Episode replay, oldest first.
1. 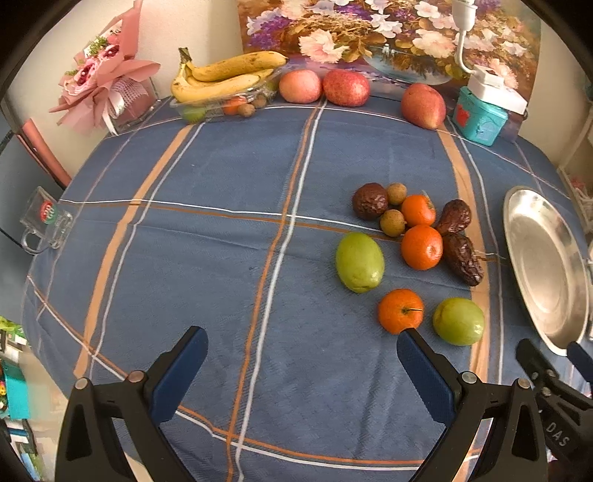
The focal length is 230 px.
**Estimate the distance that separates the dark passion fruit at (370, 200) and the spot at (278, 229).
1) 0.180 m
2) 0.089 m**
2) 0.089 m

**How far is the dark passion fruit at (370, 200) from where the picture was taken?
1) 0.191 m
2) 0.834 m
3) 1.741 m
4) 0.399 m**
1) 0.191 m

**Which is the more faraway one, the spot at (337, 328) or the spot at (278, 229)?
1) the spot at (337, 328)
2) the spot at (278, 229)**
2) the spot at (278, 229)

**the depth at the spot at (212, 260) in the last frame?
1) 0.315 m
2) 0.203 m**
2) 0.203 m

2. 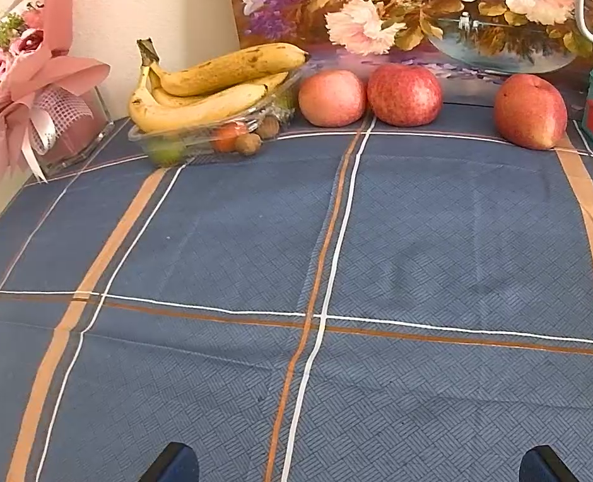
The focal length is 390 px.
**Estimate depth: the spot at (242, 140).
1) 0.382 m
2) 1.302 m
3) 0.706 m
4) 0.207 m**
1) 0.382 m

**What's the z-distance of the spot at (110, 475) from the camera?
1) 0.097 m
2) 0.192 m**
2) 0.192 m

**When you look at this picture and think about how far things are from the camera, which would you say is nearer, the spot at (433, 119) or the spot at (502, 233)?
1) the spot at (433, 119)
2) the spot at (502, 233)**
2) the spot at (502, 233)

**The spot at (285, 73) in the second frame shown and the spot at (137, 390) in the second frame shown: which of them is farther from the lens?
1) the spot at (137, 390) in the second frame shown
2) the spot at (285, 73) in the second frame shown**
2) the spot at (285, 73) in the second frame shown

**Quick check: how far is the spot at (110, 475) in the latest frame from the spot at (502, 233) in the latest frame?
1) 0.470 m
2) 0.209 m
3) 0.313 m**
3) 0.313 m

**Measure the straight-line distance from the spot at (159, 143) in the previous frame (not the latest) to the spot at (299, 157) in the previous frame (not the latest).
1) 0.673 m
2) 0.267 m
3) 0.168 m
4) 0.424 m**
2) 0.267 m

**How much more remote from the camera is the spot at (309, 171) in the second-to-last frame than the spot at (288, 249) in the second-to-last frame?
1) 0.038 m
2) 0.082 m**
1) 0.038 m

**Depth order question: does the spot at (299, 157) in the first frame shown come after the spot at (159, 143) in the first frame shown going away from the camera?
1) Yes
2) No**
2) No

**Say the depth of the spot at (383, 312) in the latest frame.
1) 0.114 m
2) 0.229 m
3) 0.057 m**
2) 0.229 m

